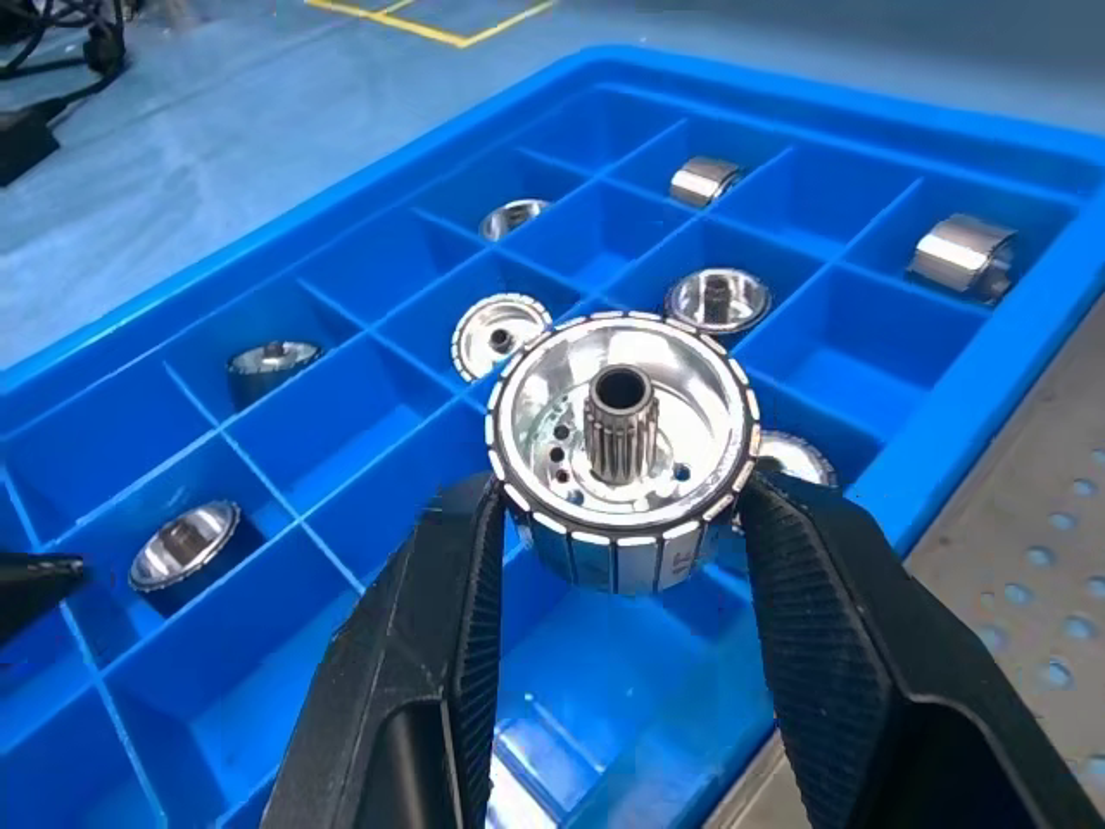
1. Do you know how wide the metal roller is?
3.9 cm, roughly.
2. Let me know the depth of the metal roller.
Its depth is about 9.7 cm.
